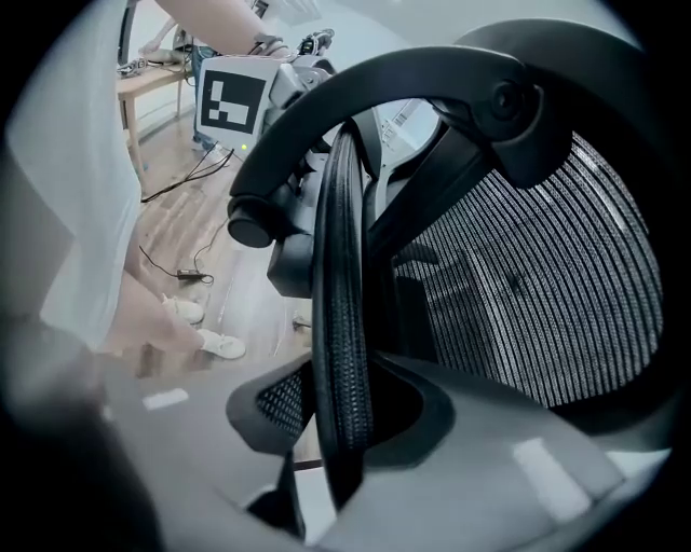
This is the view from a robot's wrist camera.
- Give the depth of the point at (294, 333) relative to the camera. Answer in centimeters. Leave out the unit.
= 99.0
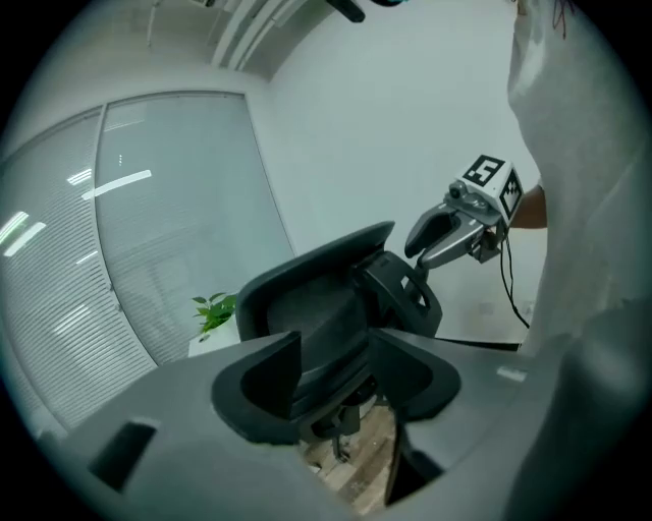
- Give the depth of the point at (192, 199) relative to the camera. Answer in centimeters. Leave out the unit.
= 71.1
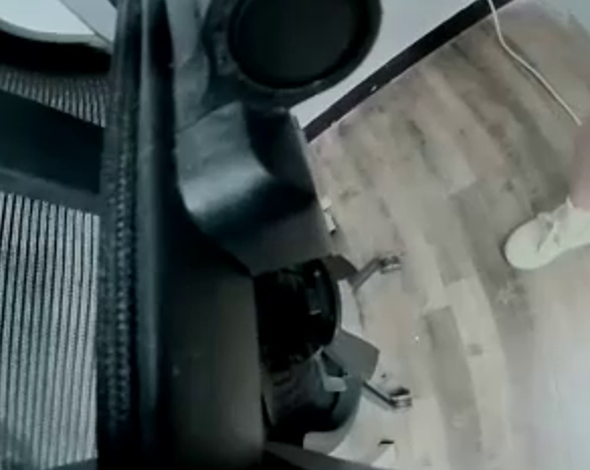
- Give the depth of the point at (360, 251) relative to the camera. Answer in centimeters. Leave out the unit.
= 115.6
